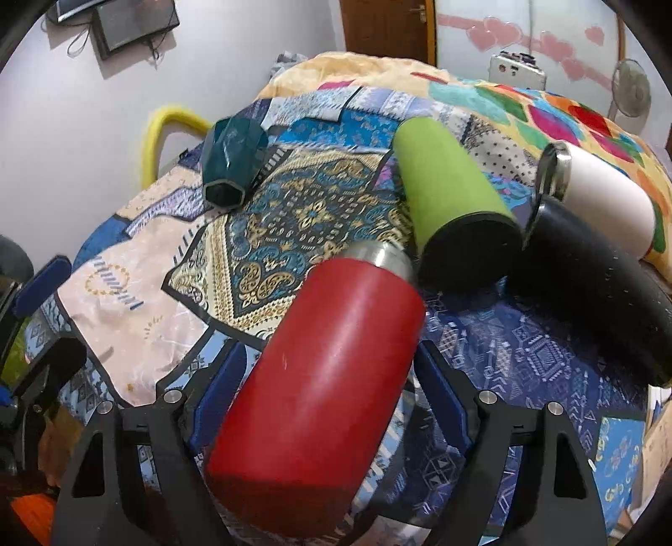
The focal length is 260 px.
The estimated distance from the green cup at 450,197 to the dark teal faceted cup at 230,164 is 7.4 inches.
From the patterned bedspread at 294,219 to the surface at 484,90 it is 23.6 inches.
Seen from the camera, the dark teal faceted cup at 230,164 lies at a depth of 8.3 inches.
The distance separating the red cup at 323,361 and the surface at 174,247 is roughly 8.1 inches.
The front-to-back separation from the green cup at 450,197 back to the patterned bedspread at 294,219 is 3.7 inches.
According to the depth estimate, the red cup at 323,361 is 3.2 inches from the camera.
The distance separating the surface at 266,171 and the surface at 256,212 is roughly 3.5 inches.
